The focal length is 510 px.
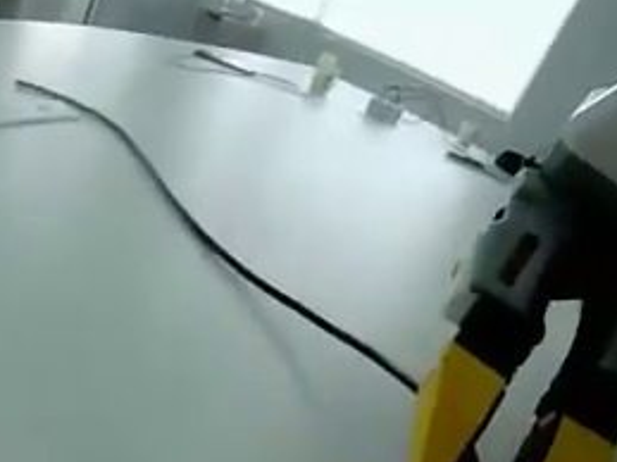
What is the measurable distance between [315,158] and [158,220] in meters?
0.37

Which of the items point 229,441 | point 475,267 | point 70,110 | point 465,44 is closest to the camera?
point 475,267

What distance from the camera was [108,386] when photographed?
0.21 meters

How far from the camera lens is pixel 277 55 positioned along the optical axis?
8.852 ft

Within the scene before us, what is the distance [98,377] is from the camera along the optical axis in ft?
0.71

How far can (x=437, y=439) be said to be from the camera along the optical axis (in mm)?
127

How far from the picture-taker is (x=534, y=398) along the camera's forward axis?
32.4 cm

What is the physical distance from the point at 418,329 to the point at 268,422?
0.565 ft

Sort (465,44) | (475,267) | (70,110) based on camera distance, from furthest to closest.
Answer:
(465,44), (70,110), (475,267)

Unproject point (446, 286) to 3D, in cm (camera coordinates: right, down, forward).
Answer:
(13.1, 5.3, 46.5)

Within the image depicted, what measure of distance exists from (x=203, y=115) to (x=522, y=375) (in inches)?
21.85

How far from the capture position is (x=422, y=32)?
2.36 metres

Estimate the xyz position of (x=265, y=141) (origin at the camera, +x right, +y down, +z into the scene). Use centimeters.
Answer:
(-6.3, -12.2, 69.4)

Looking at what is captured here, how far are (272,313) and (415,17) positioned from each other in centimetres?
239.0

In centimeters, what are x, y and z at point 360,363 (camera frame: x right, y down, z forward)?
(3.0, 8.0, 30.0)

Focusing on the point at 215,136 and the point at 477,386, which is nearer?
the point at 477,386

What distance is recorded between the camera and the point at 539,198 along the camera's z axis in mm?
175

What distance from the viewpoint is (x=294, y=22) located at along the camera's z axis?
8.634ft

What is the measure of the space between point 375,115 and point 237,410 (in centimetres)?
123.9

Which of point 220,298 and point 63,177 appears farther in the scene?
point 63,177

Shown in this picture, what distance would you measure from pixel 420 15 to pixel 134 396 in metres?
2.50

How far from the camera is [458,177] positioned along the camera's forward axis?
105.6 centimetres

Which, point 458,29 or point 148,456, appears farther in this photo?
point 458,29
